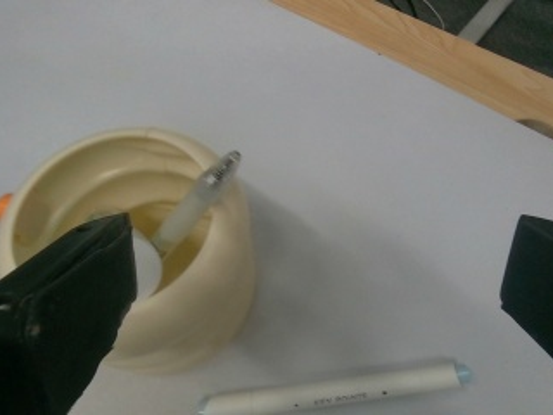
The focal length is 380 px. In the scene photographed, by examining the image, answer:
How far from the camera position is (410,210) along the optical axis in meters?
0.26

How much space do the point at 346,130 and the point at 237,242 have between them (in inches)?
6.98

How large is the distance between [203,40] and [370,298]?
0.27 metres

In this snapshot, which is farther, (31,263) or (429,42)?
(429,42)

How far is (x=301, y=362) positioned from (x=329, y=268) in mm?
59

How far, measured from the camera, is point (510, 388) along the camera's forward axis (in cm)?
20.7

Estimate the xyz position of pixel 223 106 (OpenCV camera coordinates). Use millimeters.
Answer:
(-42, -82, 303)

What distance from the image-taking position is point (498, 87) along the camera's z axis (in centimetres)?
34.5

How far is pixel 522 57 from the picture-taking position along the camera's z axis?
4.061 ft

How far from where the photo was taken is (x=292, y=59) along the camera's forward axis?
1.084ft

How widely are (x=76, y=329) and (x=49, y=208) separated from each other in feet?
0.40

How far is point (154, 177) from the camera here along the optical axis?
19.5 centimetres

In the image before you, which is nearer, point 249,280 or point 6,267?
point 6,267

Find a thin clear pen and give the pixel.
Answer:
(196, 201)

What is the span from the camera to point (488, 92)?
341 millimetres

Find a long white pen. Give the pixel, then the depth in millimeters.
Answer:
(337,393), 197 millimeters

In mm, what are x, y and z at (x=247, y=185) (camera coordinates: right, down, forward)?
(-20, -15, 268)

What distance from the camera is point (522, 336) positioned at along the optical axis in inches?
8.66

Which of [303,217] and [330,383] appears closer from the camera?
[330,383]

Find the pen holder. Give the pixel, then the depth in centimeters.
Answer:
(180, 324), 13.7 centimeters
